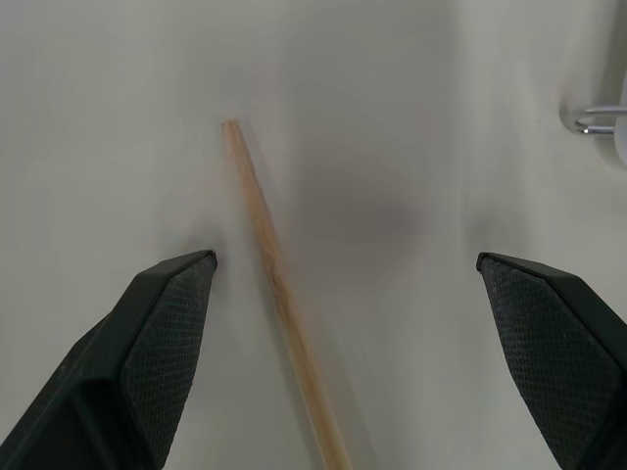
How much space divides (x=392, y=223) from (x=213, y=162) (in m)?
0.05

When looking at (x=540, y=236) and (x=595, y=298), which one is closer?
(x=595, y=298)

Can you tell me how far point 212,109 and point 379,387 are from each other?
0.293 ft

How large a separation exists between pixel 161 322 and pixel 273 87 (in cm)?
7.0

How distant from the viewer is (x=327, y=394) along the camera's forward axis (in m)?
0.10

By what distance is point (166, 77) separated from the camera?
10.2 centimetres

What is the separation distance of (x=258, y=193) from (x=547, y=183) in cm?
9.0

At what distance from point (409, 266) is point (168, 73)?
0.09m

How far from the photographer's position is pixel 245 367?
10.2 cm

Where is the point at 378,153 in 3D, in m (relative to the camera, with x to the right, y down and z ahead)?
(0.019, -0.024, 0.112)

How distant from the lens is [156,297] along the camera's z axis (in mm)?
69

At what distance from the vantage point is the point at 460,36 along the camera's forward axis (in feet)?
0.38

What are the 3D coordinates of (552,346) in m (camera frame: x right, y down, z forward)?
(0.044, 0.020, 0.071)

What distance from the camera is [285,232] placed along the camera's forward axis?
10.6cm

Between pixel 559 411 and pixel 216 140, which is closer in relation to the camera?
pixel 559 411

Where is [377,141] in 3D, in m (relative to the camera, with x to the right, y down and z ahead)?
(0.019, -0.027, 0.112)

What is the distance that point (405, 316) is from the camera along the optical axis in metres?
0.11

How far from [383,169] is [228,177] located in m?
0.04

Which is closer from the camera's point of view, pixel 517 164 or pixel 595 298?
pixel 595 298

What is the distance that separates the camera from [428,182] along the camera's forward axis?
0.374ft

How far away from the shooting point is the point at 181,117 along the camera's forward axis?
103mm
